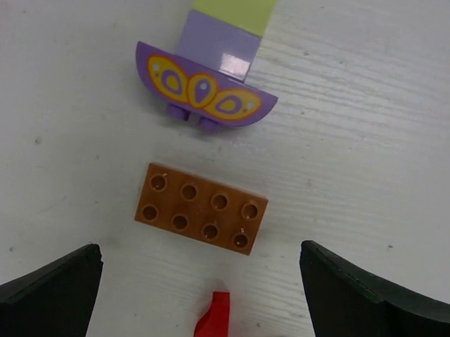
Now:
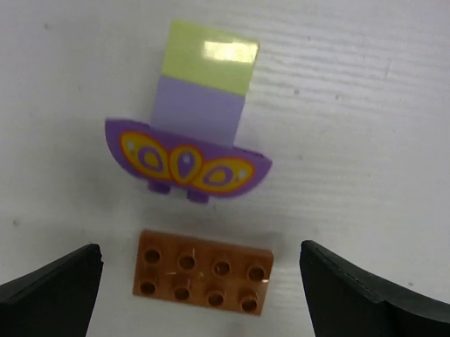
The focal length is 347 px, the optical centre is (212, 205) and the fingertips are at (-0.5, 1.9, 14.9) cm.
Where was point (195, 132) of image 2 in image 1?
[213, 63]
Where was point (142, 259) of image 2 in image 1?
[149, 185]
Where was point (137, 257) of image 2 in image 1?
[144, 183]
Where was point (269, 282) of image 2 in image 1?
[261, 224]
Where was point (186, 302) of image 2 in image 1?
[183, 232]
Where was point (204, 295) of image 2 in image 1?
[201, 226]
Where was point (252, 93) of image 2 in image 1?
[265, 49]
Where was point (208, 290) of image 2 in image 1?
[205, 221]
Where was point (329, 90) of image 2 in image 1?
[335, 56]
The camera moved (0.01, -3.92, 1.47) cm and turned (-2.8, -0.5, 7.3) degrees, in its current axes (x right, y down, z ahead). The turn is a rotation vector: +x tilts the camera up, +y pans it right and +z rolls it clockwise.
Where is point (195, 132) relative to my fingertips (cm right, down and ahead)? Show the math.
In image 1: (213, 63)
Lens distortion: small
Without the rotation = (213, 63) rotated by (2.8, 0.5, -7.3) degrees = (197, 44)
Shift in y = 44 - 132 = -88 px
Pixels from centre = 44 - 205 = -161 px
Depth = (focal length * move down - pixels from centre * move ahead) / shift = (347 * (-3.92) - (-161) * 1.47) / (-88) = (-1360.24 - (-236.67)) / (-88) = -1123.57 / (-88) = 12.8 cm
Right of the camera = (x - centre x) * depth / focal length = (195 - 212) * 12.8 / 347 = -0.6 cm
Down from the camera = (y - centre y) * depth / focal length = (132 - 205) * 12.8 / 347 = -2.7 cm
Offset = (right, down, depth) - fingertips = (-0.6, -2.7, 12.8) - (-0.5, 1.9, 14.9) = (-0.1, -4.6, -2.1) cm
Is that point where the fingertips would close? no
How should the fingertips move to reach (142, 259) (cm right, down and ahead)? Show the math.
In image 1: (149, 185)
Lens distortion: small
Without the rotation = (149, 185) rotated by (2.8, 0.5, -7.3) degrees = (149, 176)
Shift in y = 176 - 259 = -83 px
Pixels from centre = 176 - 205 = -29 px
Depth = (focal length * move down - pixels from centre * move ahead) / shift = (347 * (-3.92) - (-29) * 1.47) / (-83) = (-1360.24 - (-42.63)) / (-83) = -1317.61 / (-83) = 15.9 cm
Right of the camera = (x - centre x) * depth / focal length = (142 - 212) * 15.9 / 347 = -3.2 cm
Down from the camera = (y - centre y) * depth / focal length = (259 - 205) * 15.9 / 347 = 2.5 cm
Offset = (right, down, depth) - fingertips = (-3.2, 2.5, 15.9) - (-0.5, 1.9, 14.9) = (-2.7, 0.6, 1.0) cm
Is that point where the fingertips would close? maybe
